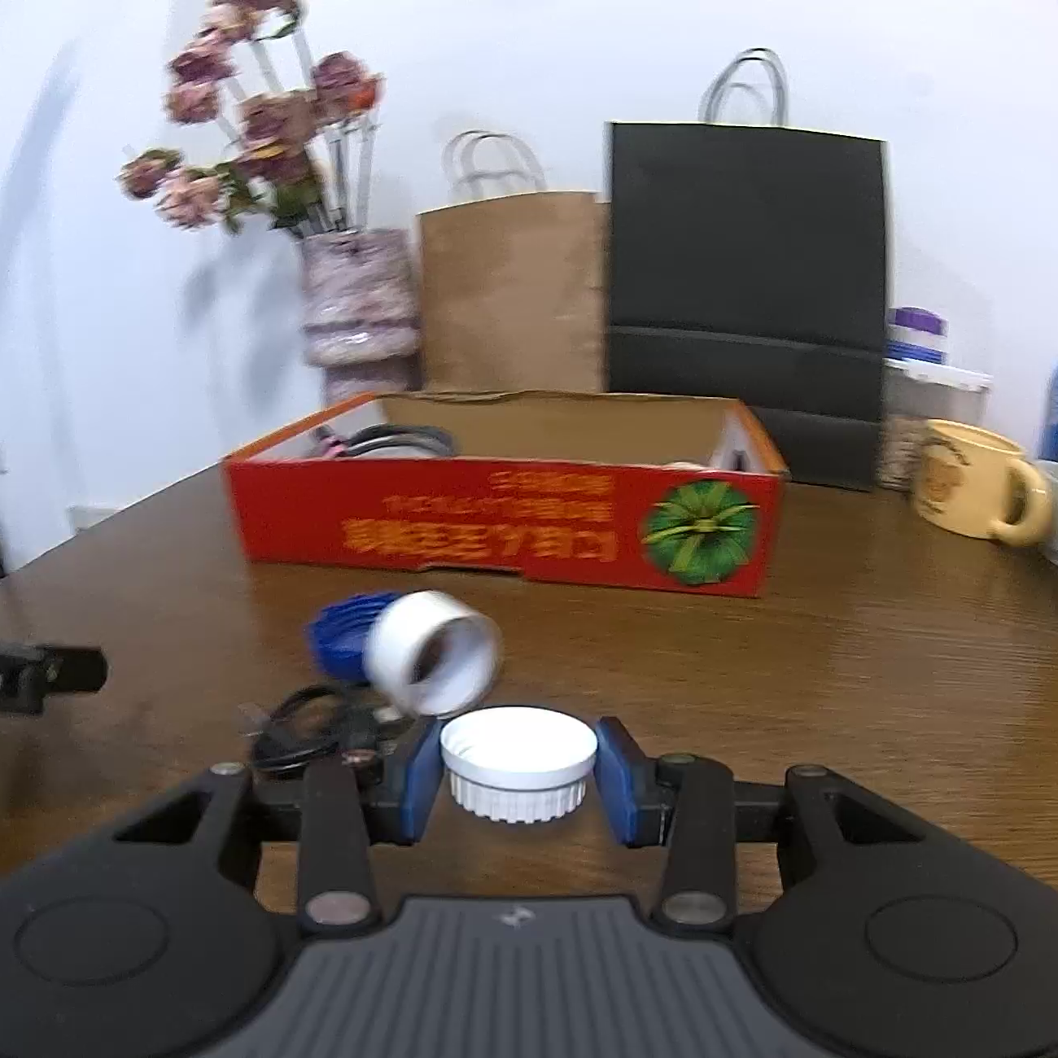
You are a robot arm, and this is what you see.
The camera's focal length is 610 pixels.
Query: Out of the tape roll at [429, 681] and the white cap at [519, 762], which is the smaller object in actual size?
Result: The white cap.
Query: If the brown bag at [515, 266] stays put, does the white cap at [519, 762] need a nudge closer to the camera or farther from the camera to meet it?
Result: Farther.
Query: If someone dragged the tape roll to the white cap at [519, 762], would that drag bring the object closer to the camera or farther from it?
Result: Closer.
